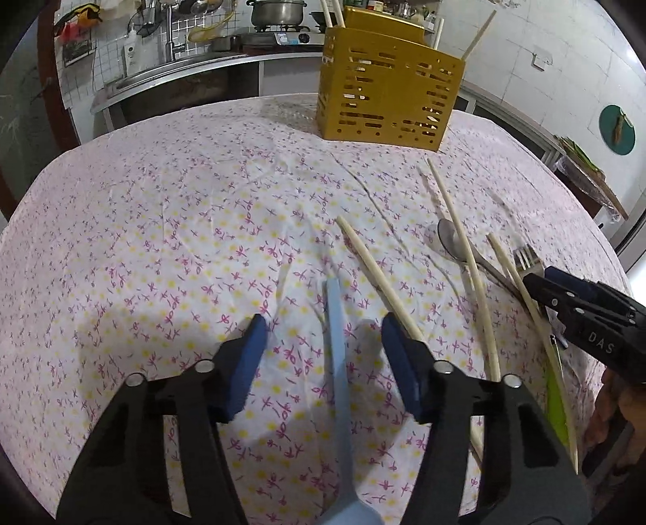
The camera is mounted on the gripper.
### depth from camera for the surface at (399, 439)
roughly 9.3 cm

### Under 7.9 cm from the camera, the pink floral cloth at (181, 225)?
no

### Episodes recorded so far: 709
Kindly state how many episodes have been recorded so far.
709 episodes

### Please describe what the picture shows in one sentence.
Black gripper jaws are positioned over a table with a patterned cloth, on which lie chopsticks, a light blue utensil, a metal spoon and a fork, with a yellow slotted basket behind them and a kitchen counter in the background.

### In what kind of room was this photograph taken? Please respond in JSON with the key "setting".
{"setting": "kitchen"}

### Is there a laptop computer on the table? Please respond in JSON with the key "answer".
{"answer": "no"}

